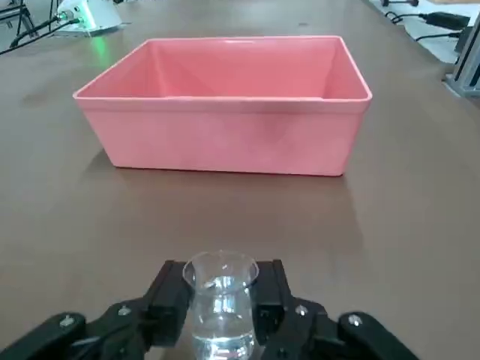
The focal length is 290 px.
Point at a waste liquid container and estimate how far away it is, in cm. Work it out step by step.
Location: (223, 105)
Edge pixels: (79, 106), (367, 106)
Span in the image = 367 - 79 = 288 px
True span ≈ 30.4 cm
Depth = focal length · true span / span in the image = 290 · 30.4 / 288 = 30.6 cm
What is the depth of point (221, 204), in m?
0.323
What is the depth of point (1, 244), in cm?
29.2
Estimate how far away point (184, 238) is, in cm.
28.9
